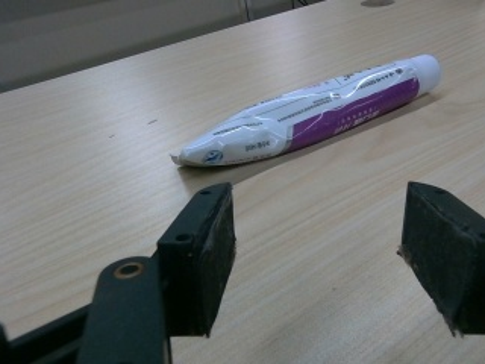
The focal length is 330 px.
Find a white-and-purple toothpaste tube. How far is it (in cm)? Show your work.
Location: (303, 117)
Edges: (298, 91), (315, 141)
Size in the image = √((315 - 298)² + (141 - 91)²) = 53 px
True size ≈ 3.5 cm
Distance = focal length × true size / size in the image = 330 × 3.5 / 53 = 21.8 cm
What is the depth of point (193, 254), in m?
0.068
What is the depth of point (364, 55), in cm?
32.7
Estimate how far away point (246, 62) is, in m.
0.346
